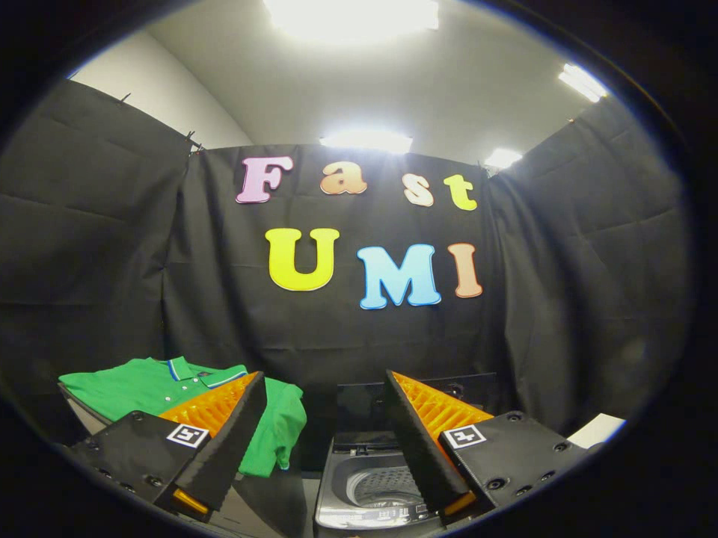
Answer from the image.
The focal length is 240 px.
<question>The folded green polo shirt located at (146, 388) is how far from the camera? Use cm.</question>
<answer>23.8 centimetres</answer>
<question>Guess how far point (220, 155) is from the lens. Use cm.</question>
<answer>102.4 centimetres</answer>
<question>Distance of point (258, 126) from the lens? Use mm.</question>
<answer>2164 millimetres</answer>
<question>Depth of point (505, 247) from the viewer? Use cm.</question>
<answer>113.3 centimetres</answer>
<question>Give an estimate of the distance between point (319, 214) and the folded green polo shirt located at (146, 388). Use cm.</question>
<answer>101.8 centimetres</answer>
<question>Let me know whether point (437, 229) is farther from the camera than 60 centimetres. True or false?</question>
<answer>true</answer>
